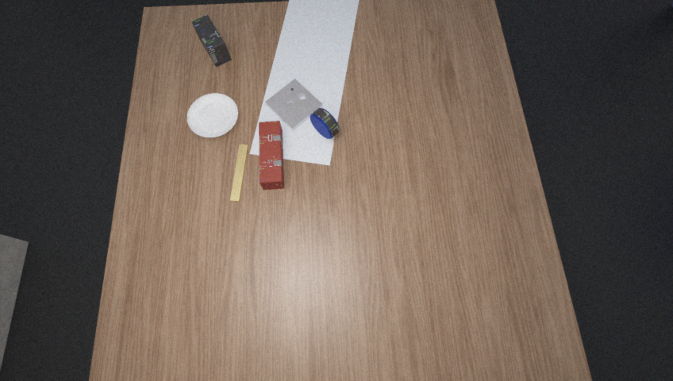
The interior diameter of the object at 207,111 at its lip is 13.8cm.
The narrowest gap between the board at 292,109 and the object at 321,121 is 2.5cm.
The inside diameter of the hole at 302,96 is 2.1cm.
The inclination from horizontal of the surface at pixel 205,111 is 1 degree.
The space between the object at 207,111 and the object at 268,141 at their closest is 7.5cm.
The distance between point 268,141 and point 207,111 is 23.3cm.
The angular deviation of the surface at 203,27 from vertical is 90 degrees.
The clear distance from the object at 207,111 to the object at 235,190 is 4.8cm.
